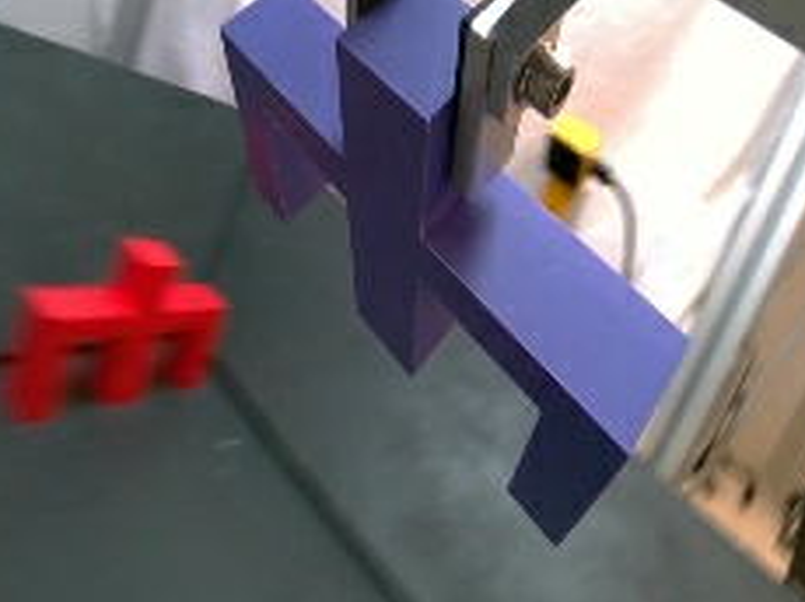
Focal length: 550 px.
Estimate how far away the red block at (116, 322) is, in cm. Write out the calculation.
Actual size ≈ 16.2 cm
Opposite edges: (14, 344), (223, 300)
Apparent size = √((223 − 14)² + (344 − 300)²) = 214 px
Depth = focal length × actual size / apparent size = 550 × 16.2 / 214 = 41.6 cm
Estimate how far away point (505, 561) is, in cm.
44.0
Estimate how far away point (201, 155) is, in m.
0.613
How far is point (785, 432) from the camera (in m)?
2.229
